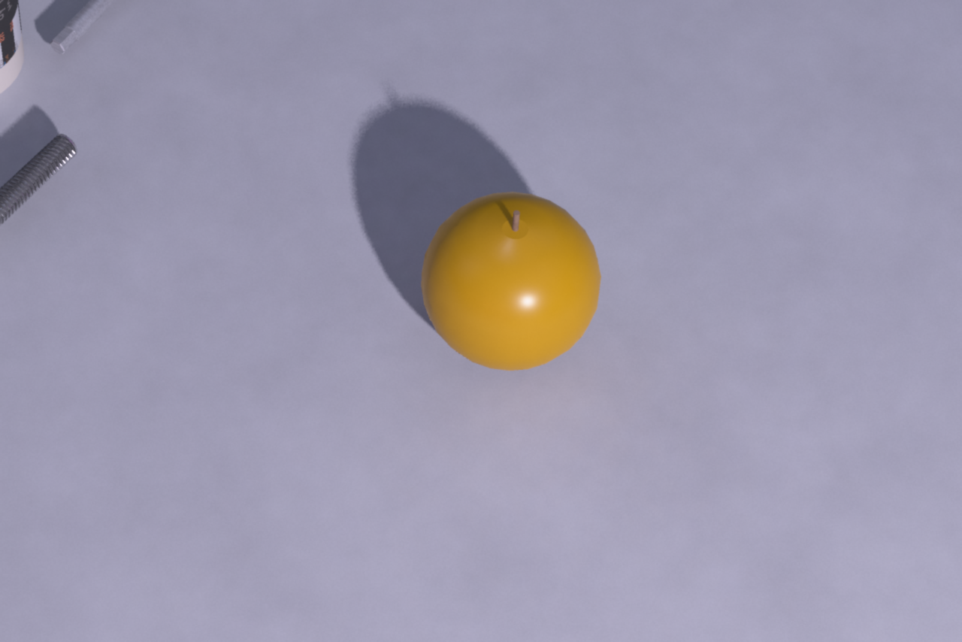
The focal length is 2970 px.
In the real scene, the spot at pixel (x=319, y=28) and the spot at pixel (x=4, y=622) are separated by 0.3 m, point to point.
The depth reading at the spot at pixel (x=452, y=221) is 1.2 m.
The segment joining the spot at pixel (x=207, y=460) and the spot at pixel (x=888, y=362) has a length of 0.3 m.
